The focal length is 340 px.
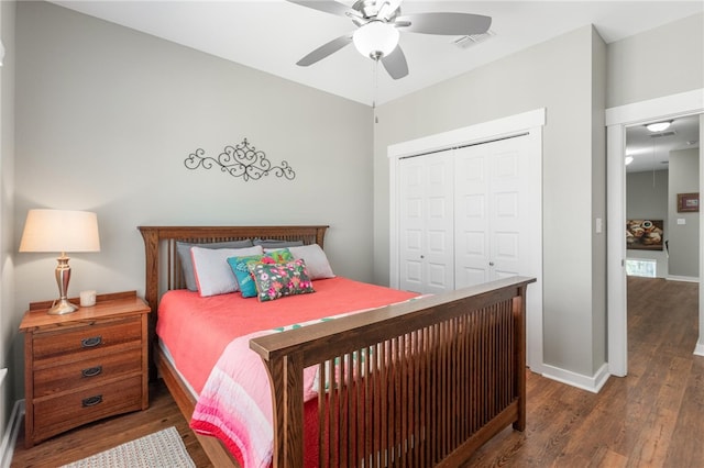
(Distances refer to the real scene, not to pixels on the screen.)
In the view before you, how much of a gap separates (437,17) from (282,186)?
215cm

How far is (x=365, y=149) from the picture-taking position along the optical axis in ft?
14.1

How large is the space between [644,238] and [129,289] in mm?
9822

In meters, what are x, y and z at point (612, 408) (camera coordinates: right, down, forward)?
(1.73, 1.16, 2.29)

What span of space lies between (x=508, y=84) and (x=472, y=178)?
2.84 ft

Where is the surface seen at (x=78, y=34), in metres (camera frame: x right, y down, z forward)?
(-1.94, -1.42, 2.44)

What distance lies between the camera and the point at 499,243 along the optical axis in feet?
10.3

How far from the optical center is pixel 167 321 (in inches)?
92.9

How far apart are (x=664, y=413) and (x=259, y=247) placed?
9.96 feet

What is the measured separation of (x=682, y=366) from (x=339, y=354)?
11.0ft

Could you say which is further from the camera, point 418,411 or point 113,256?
point 113,256

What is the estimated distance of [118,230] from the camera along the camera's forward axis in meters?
2.58

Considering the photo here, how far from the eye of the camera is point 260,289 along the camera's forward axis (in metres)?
2.40

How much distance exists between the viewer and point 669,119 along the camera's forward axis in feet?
8.39

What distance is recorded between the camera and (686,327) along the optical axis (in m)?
3.80

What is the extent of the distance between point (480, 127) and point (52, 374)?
3.63 meters

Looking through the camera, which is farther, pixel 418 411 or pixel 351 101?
pixel 351 101

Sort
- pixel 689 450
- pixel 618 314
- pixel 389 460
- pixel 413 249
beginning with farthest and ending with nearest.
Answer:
pixel 413 249, pixel 618 314, pixel 689 450, pixel 389 460

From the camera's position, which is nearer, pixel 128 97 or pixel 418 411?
pixel 418 411

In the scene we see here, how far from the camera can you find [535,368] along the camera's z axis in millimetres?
2873

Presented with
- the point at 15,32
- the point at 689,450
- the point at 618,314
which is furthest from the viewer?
the point at 618,314

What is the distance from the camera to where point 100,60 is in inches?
99.3

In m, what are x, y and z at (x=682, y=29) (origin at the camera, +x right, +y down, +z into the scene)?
(2.37, -1.47, 2.47)
